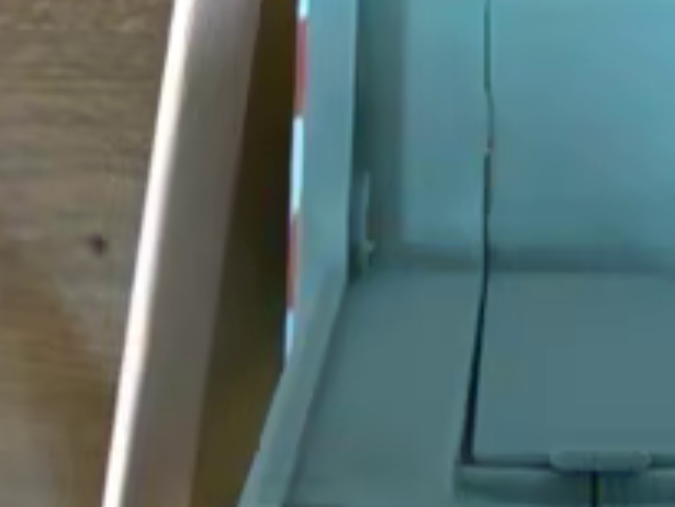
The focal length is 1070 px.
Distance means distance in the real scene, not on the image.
**How far are point (403, 294) and point (367, 97) from each other?**
They're about 0.018 metres apart.

**between point (469, 505) and point (488, 70) which is further from camera**
Point (488, 70) is the more distant one.

**Depth-wise, point (18, 57) or point (367, 97): which comes first?**
The closer one is point (367, 97).

**From the camera, how far is point (143, 416)?**
That's 0.100 metres.

**What's the camera depth reading for point (640, 311)?**
Estimated at 0.086 metres.

**What's the camera's distance to point (403, 294)?**
It's 0.092 metres away.

